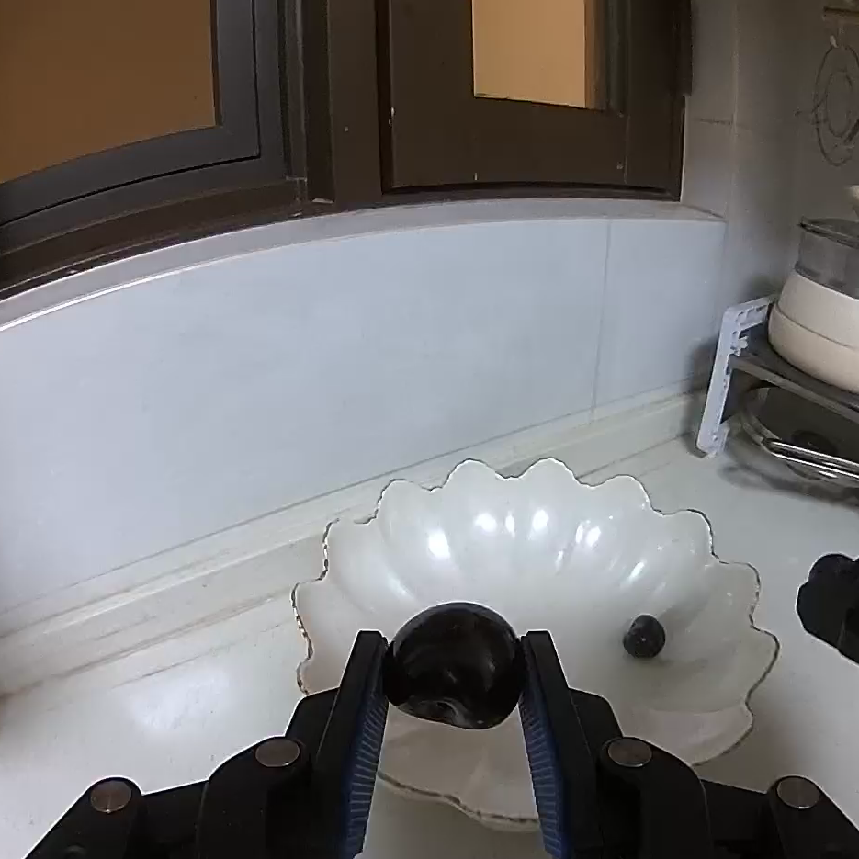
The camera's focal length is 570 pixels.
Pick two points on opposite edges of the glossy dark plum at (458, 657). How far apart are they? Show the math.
True span ≈ 2.6 cm
Edge pixels: (443, 724), (471, 603)
Span in the image = √((471 - 443)² + (724 - 603)²) = 124 px
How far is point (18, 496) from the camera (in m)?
0.281
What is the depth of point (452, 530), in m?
0.417
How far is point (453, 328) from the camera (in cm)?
40.0
